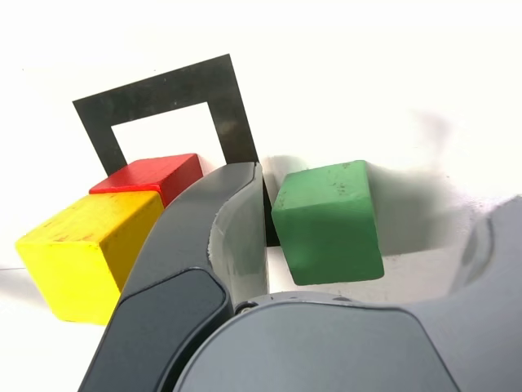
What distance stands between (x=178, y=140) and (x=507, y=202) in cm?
16.2

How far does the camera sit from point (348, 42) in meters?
0.131

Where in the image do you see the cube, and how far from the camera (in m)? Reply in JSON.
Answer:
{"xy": [328, 222], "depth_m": 0.126}

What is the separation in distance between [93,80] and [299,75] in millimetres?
109

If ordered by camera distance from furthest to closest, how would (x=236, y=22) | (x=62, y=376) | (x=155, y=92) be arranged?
1. (x=62, y=376)
2. (x=155, y=92)
3. (x=236, y=22)

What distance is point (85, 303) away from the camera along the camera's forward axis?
0.121m

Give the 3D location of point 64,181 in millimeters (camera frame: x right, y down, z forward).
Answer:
(-126, -10, 205)

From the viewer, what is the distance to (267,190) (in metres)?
0.172

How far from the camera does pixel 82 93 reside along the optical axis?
0.172 m

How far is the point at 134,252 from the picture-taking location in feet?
0.401

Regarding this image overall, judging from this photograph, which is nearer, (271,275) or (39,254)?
(39,254)

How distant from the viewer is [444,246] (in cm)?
16.1

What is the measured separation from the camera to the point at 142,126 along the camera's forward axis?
17.3 cm

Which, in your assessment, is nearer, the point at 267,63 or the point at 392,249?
the point at 267,63

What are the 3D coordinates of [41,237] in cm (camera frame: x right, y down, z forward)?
(-8.1, 1.5, 11.7)

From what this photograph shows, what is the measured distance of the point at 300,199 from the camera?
0.132m

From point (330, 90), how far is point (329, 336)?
11.4cm

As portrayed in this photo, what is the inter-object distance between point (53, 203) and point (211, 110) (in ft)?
0.459
